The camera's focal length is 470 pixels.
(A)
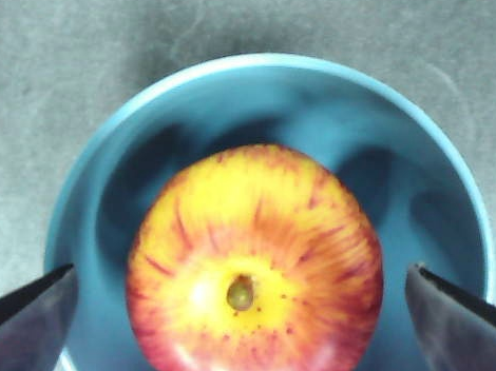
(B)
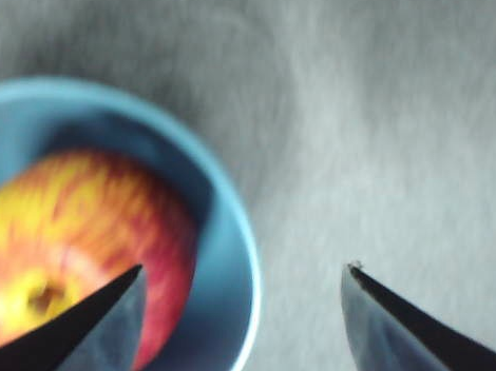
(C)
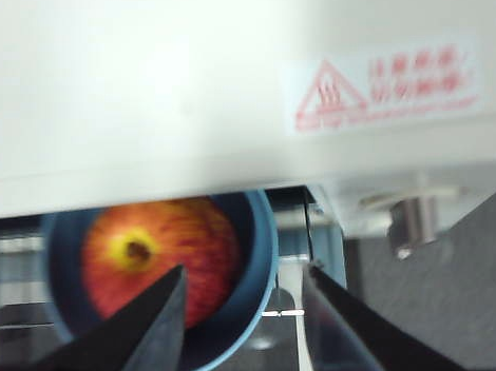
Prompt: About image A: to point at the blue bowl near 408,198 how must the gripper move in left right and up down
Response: 5.3cm to the right / 1.2cm up

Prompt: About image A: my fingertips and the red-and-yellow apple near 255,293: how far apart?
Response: 1.2cm

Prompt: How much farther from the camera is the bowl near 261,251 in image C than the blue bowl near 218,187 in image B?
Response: 7.4cm

